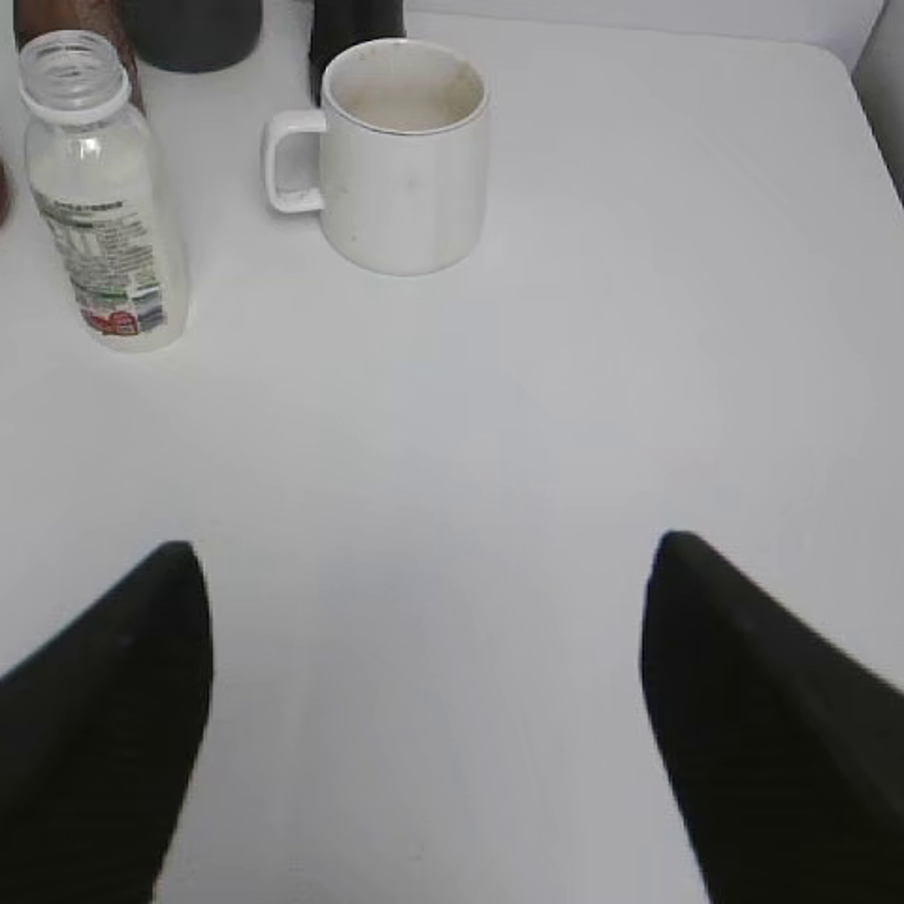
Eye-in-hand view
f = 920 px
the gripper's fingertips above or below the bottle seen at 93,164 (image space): Below.
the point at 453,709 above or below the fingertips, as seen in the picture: Below.
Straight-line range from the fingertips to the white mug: 35.2 centimeters.
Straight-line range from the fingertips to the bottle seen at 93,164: 30.2 centimeters.
